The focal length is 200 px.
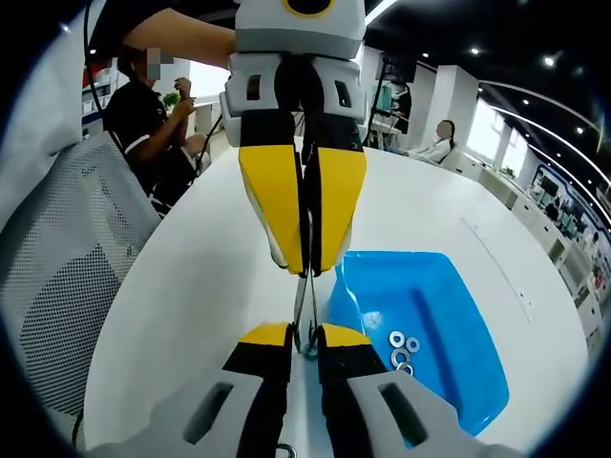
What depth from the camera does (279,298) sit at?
17.5cm

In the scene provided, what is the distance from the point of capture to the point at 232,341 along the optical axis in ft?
0.442

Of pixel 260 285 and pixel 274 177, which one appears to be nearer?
pixel 274 177

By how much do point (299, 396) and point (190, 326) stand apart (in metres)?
0.103

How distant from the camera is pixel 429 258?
16.5 centimetres

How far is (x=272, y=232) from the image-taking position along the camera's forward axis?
69mm

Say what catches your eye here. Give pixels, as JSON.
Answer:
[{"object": "tweezers", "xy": [300, 301]}]

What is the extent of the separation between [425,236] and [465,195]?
17.32 inches

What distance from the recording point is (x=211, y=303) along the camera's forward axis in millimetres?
157

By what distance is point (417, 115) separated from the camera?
10.718ft

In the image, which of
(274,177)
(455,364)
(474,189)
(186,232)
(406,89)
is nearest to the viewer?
(274,177)

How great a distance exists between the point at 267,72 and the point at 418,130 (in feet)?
15.184

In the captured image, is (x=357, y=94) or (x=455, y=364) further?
(x=455, y=364)

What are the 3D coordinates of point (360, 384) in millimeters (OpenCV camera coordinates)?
(17, 50, 51)

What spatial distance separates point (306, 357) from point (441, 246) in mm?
267

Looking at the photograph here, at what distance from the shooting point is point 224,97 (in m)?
0.075

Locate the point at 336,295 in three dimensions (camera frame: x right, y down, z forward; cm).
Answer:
(2.2, 4.8, 15.0)

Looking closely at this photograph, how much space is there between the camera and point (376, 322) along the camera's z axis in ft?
0.529
